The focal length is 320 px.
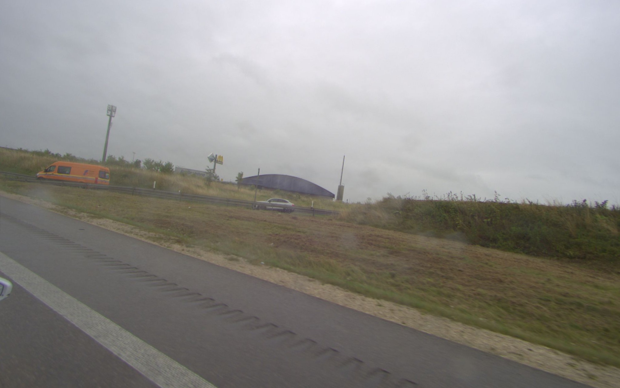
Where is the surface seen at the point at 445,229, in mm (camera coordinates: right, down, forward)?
(9207, 1748, 21962)

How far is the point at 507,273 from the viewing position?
957 cm

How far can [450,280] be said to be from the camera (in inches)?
325

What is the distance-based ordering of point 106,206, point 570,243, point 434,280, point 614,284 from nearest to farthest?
point 434,280
point 614,284
point 106,206
point 570,243

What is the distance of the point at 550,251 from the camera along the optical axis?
18.8 metres

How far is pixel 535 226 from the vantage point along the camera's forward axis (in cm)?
2062

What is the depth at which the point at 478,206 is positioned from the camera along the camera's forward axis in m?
22.7

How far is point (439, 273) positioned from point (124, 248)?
7.74 metres

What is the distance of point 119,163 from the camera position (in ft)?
147

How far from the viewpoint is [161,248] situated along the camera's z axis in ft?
23.7

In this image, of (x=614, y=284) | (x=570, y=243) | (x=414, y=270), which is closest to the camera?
(x=414, y=270)

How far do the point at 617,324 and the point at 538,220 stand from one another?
55.6ft

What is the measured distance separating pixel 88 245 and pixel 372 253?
302 inches

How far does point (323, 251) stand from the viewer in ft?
34.2

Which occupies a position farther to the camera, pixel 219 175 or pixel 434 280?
pixel 219 175

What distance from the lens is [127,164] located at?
51966 mm

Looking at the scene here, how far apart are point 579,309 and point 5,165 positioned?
6351 cm

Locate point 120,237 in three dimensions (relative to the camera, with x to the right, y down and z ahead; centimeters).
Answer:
(-476, 84, 795)

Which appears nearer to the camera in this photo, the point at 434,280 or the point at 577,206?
the point at 434,280

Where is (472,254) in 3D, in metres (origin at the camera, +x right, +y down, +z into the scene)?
(6.86, 2.11, 13.59)

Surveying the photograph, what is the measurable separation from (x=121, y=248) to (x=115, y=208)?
11382 mm

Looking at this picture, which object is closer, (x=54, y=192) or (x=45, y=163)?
(x=54, y=192)

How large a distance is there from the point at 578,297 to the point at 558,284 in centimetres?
129
